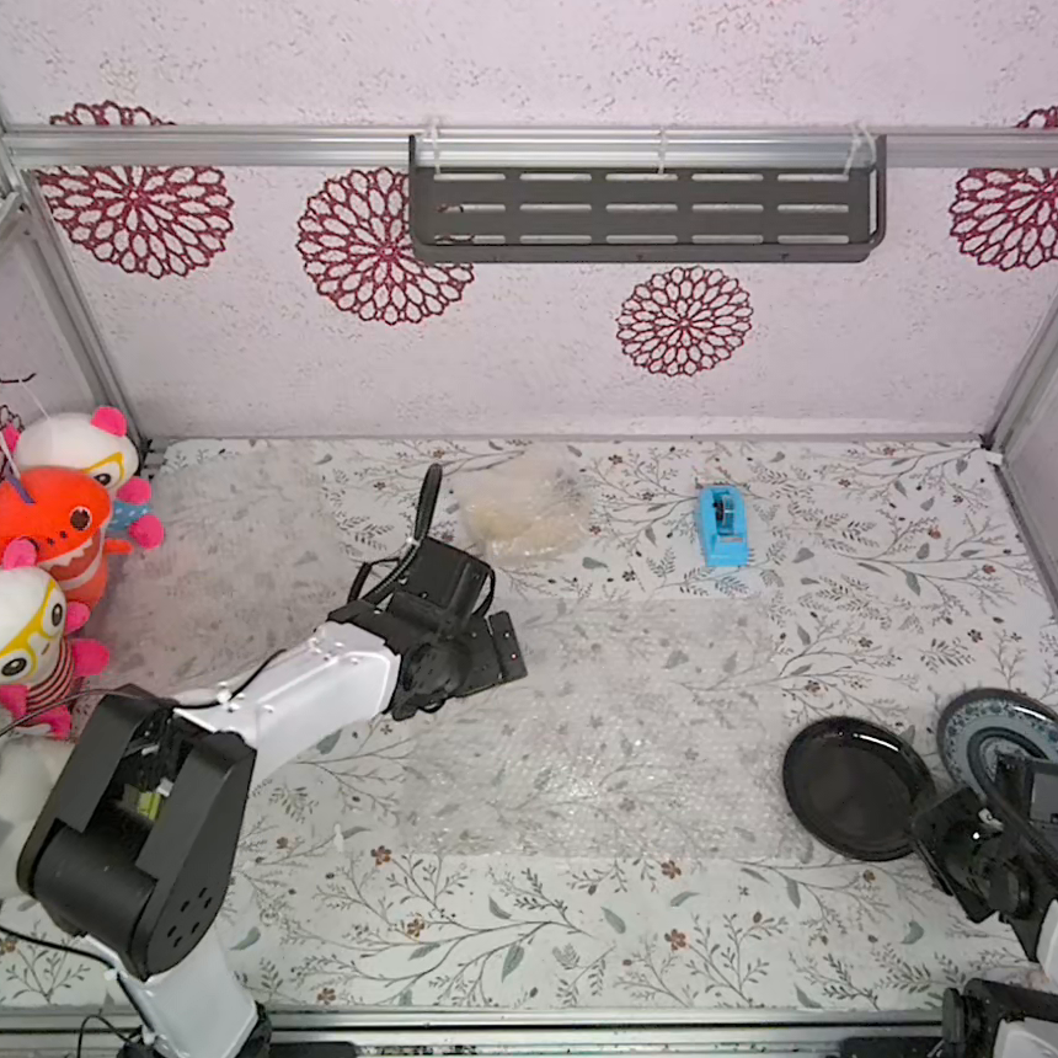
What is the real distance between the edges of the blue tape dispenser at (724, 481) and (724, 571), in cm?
11.0
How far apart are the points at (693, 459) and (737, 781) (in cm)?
46.4
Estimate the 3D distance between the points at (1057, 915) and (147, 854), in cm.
56.3
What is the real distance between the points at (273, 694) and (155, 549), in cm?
63.6
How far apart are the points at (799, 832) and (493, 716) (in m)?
0.327
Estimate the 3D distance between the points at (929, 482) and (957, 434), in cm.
12.2
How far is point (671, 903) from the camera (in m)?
0.857
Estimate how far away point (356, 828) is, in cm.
90.7
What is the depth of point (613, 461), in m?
1.228
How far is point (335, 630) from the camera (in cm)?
66.3
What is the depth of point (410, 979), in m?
0.818
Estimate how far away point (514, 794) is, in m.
0.924
